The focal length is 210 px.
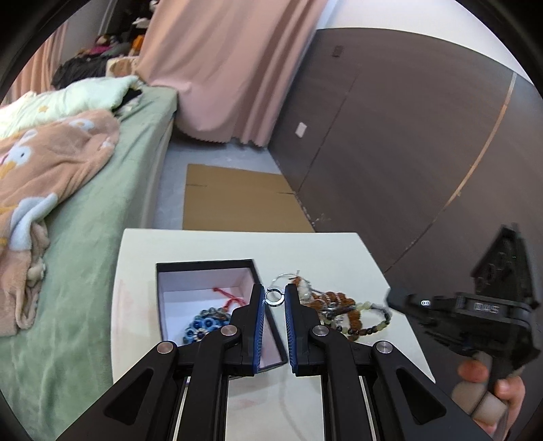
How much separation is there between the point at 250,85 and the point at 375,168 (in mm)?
1005

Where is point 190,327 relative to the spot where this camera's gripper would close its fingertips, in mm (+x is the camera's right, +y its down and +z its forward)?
(-85, 59, 57)

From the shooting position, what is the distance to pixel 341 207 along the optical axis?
92.6 centimetres

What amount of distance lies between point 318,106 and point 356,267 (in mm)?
1079

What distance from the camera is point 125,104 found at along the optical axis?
1.642 ft

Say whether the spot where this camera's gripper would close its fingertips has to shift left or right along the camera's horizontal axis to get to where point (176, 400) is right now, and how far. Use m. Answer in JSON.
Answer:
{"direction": "left", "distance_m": 0.034}

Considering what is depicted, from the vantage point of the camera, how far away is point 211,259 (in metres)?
0.269

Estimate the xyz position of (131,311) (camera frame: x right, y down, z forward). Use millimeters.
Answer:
(-155, 82, 179)

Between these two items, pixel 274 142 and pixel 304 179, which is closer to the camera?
pixel 304 179

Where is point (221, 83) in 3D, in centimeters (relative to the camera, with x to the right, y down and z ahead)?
(-33.2, -98.1, 105.6)

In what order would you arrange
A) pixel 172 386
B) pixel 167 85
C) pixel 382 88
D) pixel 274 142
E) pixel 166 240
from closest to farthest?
pixel 172 386
pixel 166 240
pixel 382 88
pixel 167 85
pixel 274 142

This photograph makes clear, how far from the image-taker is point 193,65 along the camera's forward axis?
3.050 feet

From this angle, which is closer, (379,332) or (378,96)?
(379,332)

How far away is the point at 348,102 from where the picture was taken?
2.747 feet

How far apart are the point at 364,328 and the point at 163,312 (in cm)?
26.9

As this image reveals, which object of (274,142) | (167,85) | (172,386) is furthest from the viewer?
(274,142)

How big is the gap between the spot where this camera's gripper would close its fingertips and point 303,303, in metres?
0.145

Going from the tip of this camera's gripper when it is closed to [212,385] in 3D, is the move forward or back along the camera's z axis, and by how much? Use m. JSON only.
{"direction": "back", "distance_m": 0.081}

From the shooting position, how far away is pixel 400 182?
0.640 meters

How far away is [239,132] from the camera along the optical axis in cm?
142.8

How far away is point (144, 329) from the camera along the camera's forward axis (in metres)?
0.172

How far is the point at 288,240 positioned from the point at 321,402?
0.250 m

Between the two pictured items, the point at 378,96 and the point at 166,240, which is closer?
the point at 166,240

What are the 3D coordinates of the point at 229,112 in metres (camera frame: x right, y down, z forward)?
(-0.289, -0.825, 1.199)

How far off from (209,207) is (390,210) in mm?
801

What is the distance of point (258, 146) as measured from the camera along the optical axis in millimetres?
1687

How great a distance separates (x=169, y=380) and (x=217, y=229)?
0.882m
